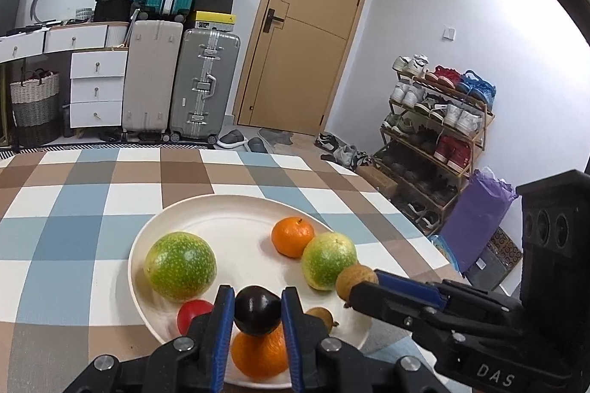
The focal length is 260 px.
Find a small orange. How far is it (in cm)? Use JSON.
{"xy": [293, 238], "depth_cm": 27.3}
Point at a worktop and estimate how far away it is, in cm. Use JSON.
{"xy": [51, 232], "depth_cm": 22.7}
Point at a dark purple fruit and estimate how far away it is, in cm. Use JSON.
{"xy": [257, 309], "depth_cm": 12.0}
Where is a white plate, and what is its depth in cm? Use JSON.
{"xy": [239, 219], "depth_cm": 31.3}
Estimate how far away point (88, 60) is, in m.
1.136
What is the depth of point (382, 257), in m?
0.345
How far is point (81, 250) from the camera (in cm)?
22.4
